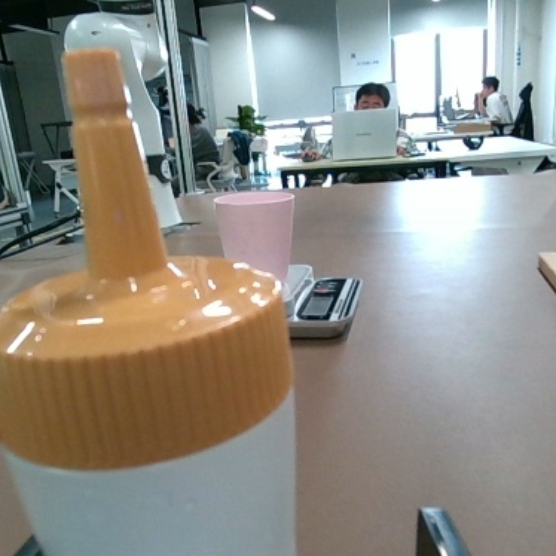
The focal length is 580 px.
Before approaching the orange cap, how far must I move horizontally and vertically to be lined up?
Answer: Left: 1.1 cm, up: 6.3 cm.
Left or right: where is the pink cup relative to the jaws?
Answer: Left.
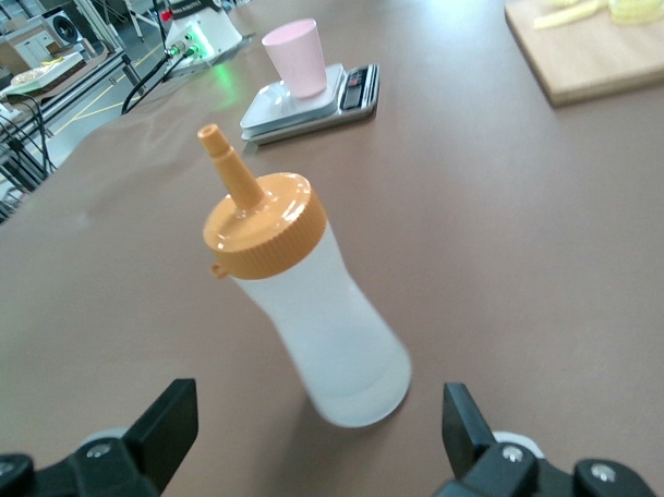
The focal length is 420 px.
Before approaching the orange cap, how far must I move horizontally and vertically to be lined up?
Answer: Left: 2.3 cm, up: 6.3 cm.
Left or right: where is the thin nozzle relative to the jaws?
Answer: Left.
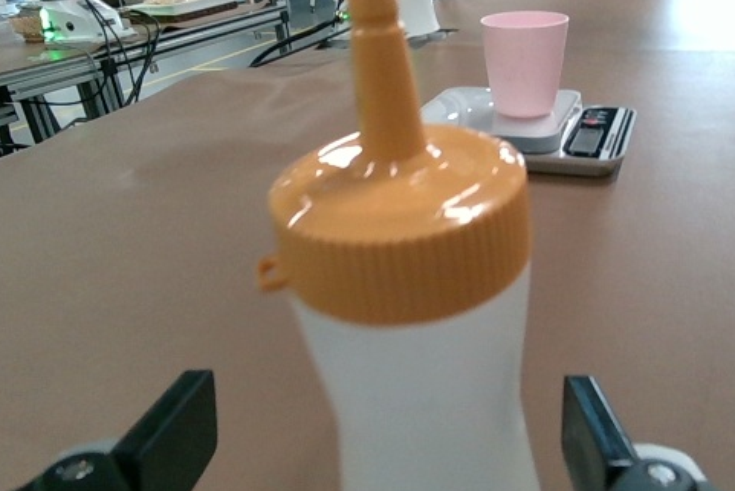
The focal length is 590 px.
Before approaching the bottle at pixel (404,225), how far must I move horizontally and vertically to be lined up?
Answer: Right: 0.5 cm, up: 5.7 cm.
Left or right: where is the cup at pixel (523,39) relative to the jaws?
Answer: Right.
